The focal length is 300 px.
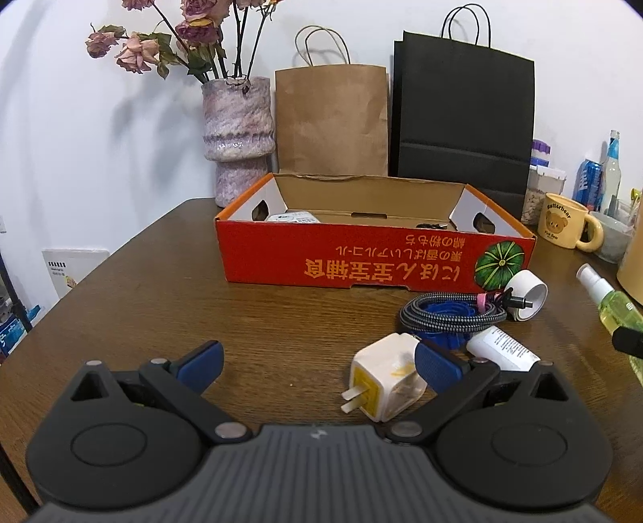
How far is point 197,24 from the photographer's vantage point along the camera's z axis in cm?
28.9

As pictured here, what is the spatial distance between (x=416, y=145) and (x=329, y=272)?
0.977 ft

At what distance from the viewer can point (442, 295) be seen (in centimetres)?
25.3

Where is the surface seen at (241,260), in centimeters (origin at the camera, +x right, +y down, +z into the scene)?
(-7.8, -0.9, 29.2)

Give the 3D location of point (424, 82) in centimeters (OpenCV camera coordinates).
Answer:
(16.8, -29.9, 39.4)

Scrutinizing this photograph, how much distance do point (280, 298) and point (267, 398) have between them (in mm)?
116

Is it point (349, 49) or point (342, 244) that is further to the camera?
point (349, 49)

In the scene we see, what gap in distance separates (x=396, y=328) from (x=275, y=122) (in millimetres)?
445

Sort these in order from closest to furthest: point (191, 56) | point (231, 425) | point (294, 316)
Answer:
point (231, 425), point (294, 316), point (191, 56)

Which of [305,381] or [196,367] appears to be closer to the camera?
[196,367]

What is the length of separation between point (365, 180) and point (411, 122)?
0.126 metres

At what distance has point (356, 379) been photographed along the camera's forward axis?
0.554 ft

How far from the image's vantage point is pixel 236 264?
0.970 ft

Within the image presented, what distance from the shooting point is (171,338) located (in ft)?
0.754

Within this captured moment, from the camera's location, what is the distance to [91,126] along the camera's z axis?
55.8cm

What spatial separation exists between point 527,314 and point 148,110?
0.793 metres

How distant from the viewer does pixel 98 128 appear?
0.563 meters

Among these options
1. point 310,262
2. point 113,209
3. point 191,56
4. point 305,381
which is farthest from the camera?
point 113,209

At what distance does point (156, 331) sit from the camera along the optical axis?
0.779 feet

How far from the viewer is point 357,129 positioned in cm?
47.9

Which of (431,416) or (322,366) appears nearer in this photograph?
(431,416)

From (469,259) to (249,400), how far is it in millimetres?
232

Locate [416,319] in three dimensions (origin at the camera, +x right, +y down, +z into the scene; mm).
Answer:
(71, 37, 209)
